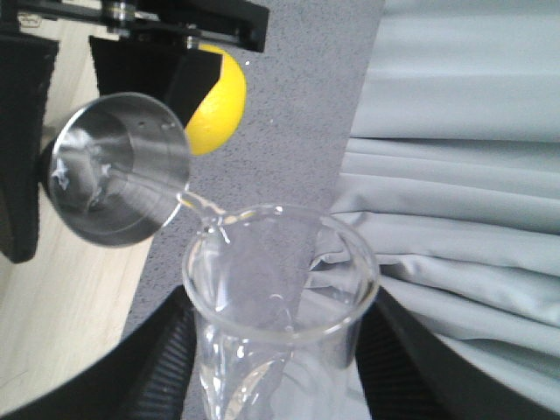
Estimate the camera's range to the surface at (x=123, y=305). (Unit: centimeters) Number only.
32.9

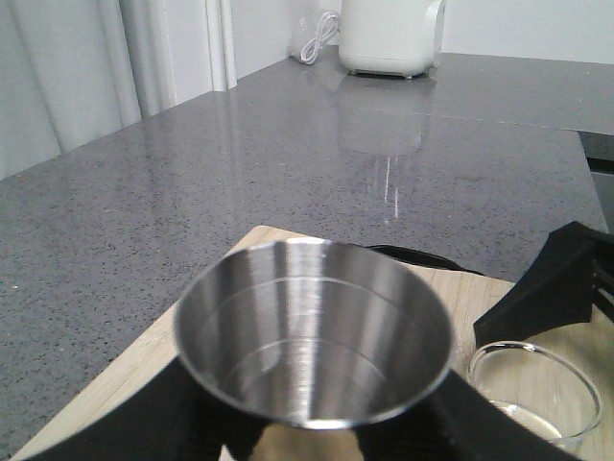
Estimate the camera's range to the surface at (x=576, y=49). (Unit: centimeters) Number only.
115.4

